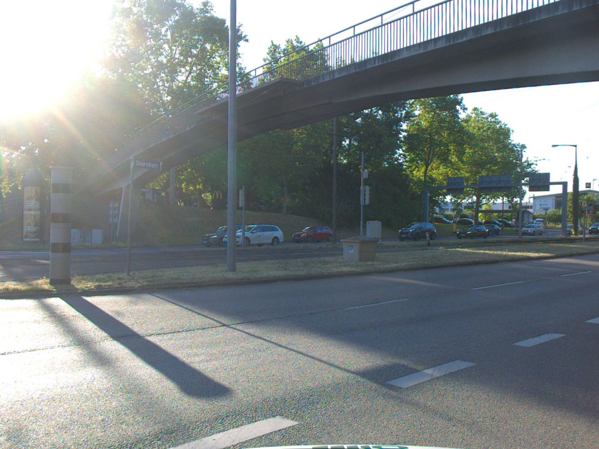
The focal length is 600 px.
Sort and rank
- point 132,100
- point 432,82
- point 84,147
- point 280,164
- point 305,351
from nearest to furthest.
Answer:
point 305,351 < point 432,82 < point 132,100 < point 280,164 < point 84,147

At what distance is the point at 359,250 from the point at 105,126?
47.7 meters

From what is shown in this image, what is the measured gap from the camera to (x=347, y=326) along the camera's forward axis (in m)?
9.23

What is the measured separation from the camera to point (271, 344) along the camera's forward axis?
7819 mm

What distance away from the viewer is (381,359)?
700 centimetres

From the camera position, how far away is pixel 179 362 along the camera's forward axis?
6781mm

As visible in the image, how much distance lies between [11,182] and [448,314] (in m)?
82.2

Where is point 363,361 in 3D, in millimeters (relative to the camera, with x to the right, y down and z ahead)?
(726, 1485, 6857)

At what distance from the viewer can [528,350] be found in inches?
302

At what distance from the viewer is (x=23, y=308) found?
10464 millimetres

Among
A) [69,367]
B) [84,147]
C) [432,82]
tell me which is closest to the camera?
[69,367]

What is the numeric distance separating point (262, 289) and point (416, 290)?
357 centimetres

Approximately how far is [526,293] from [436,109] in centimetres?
6569

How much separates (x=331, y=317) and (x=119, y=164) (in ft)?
131

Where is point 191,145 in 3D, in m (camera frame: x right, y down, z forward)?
(-6.52, -4.55, 36.98)

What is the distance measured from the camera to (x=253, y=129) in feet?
104

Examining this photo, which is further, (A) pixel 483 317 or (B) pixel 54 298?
(B) pixel 54 298

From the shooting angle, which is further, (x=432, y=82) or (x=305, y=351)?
(x=432, y=82)

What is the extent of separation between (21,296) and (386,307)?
7.02 m

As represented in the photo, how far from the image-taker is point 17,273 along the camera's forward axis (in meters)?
16.7

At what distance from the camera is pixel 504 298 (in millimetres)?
12821

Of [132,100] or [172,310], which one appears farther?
[132,100]

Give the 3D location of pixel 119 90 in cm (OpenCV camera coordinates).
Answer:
(-1521, -1083, 5205)
